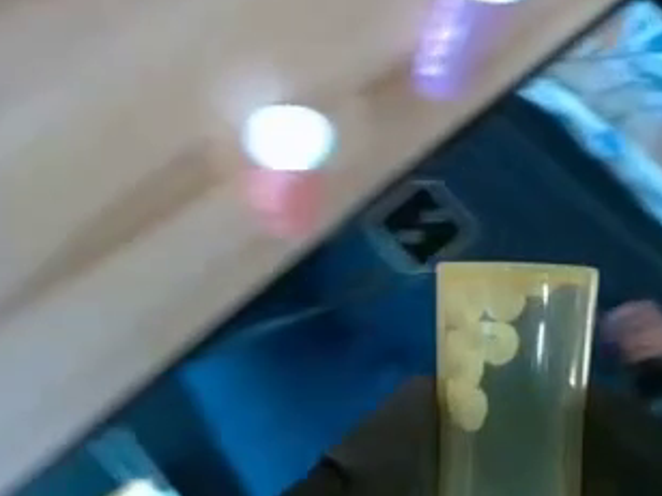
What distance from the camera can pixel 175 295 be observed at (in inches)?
13.11

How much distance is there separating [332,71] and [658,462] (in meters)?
0.235

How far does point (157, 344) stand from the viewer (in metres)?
0.358

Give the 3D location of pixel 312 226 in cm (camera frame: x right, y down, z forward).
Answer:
(-0.8, -1.1, 37.1)

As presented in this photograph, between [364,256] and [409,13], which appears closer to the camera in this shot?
[409,13]

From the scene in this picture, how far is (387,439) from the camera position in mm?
79

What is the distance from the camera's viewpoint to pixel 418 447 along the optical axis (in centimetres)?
7.6

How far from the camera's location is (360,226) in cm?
39.7

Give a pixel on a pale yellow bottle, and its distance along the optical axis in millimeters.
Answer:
(512, 458), 89 millimeters

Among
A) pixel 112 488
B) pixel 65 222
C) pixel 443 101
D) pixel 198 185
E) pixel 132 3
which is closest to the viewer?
pixel 132 3

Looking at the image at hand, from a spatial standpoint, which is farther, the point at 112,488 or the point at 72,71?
the point at 112,488

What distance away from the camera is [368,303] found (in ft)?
1.335

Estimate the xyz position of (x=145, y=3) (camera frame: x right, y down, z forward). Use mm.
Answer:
(-49, -66, 204)

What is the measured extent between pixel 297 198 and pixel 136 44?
0.137m

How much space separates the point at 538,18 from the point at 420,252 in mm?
143

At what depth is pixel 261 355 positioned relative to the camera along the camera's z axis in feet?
1.357

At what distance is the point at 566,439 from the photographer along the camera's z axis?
0.290 ft
